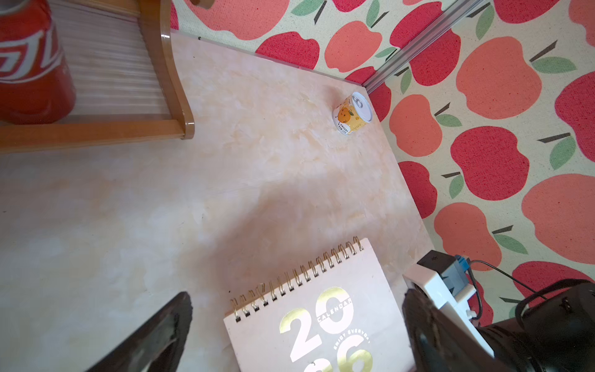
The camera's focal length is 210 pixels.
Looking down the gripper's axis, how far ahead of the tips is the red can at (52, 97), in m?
0.120 m
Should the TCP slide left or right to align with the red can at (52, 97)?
left
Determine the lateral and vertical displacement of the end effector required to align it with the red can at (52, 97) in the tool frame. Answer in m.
left 0.199 m and up 0.069 m
